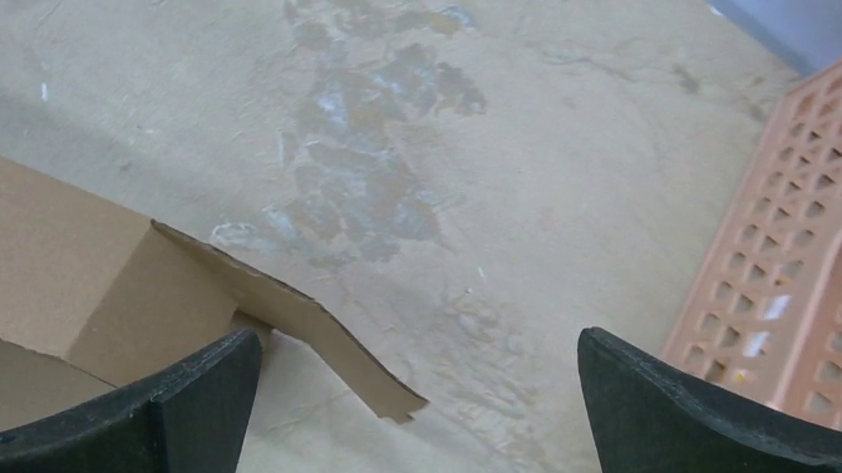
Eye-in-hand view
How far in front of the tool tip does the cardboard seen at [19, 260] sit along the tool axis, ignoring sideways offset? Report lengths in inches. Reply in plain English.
Depth-wise, along the approach, the cardboard lies in front of the fingers by 0.8 inches.
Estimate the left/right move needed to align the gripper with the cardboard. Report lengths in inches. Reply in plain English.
With respect to the gripper tips, the lateral displacement of the cardboard is 4.5 inches left.
